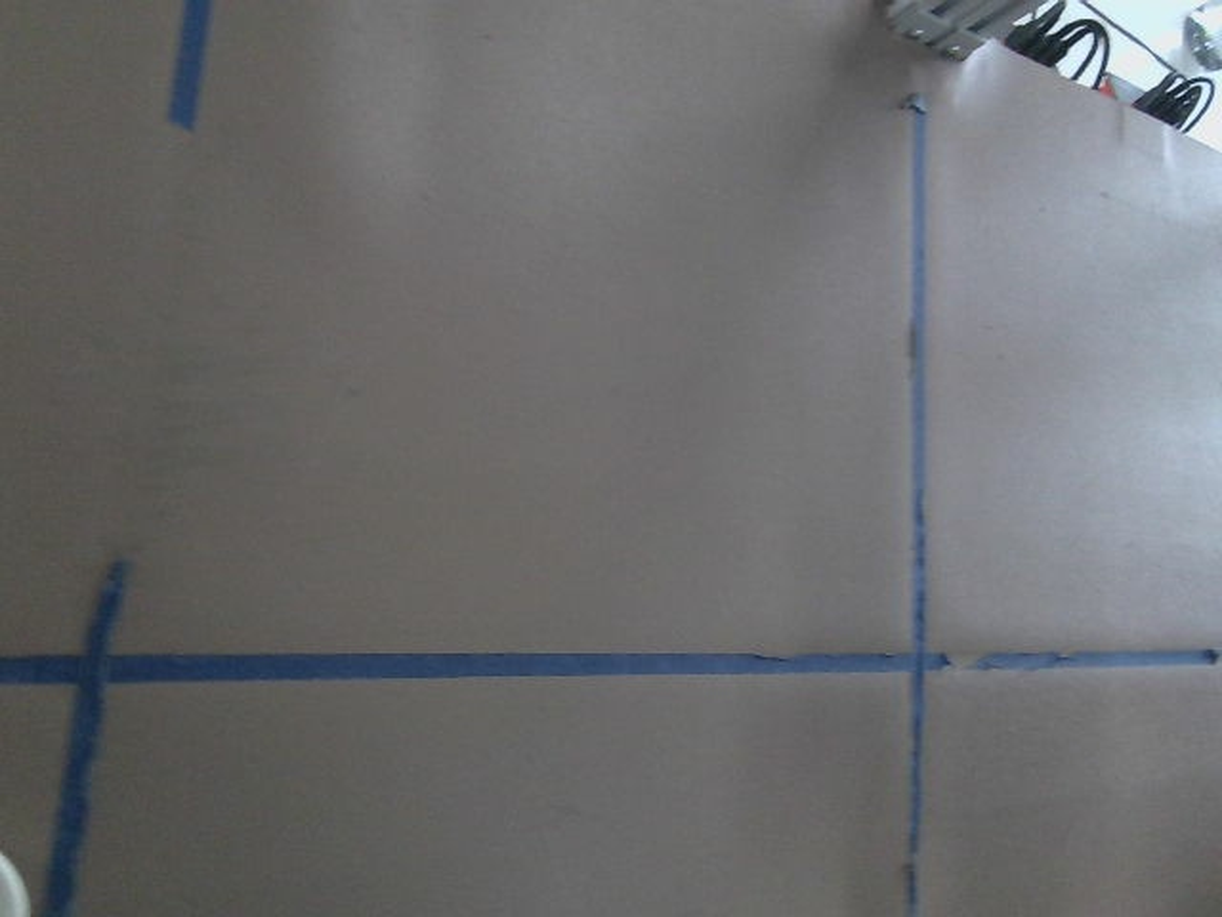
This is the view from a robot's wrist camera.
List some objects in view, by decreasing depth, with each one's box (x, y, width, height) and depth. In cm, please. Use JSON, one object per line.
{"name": "blue tape", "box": [974, 650, 246, 21], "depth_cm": 55.0}
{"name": "blue tape", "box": [168, 0, 44, 130], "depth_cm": 34.6}
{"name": "blue tape", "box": [0, 653, 913, 31], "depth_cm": 30.7}
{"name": "blue tape", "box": [46, 562, 82, 355], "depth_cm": 30.0}

